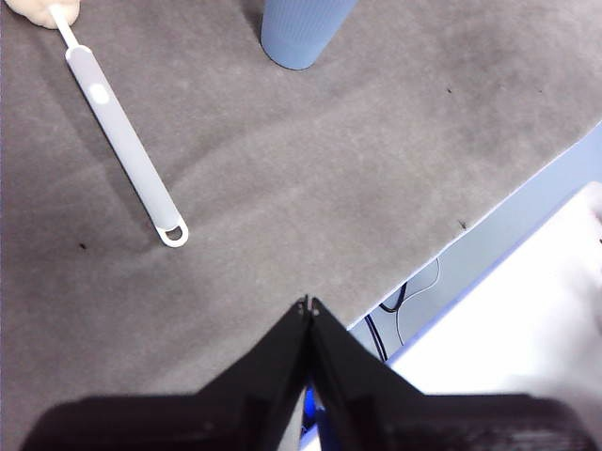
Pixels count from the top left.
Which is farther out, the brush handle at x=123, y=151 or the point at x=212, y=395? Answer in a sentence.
I think the brush handle at x=123, y=151.

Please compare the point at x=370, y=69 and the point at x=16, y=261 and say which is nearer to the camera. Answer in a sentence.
I'd say the point at x=16, y=261.

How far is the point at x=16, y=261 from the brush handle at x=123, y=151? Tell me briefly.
approx 98 millimeters

